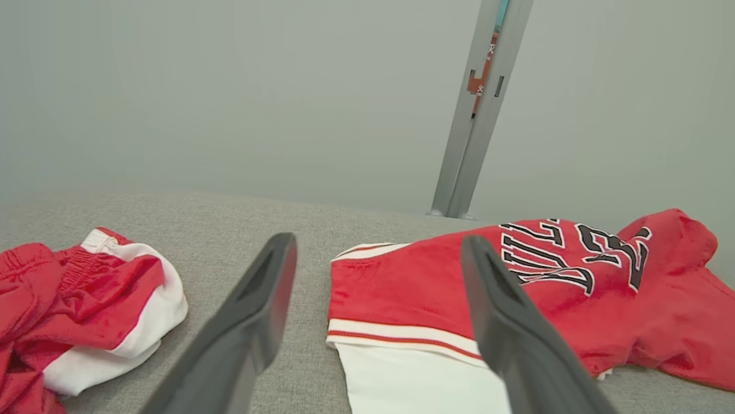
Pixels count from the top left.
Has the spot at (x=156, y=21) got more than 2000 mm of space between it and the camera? no
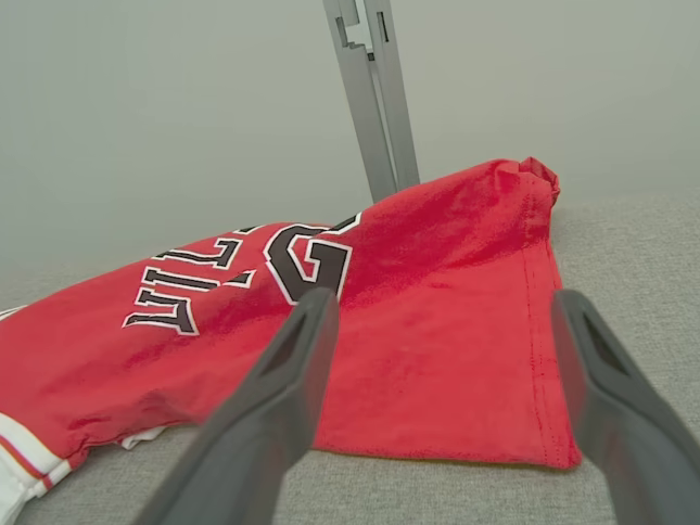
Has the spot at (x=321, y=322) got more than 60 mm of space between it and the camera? yes
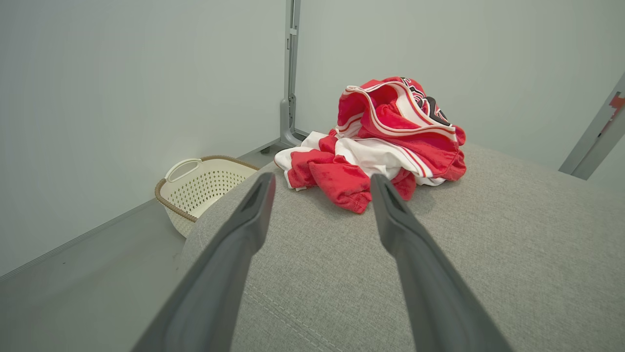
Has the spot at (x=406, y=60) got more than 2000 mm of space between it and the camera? no
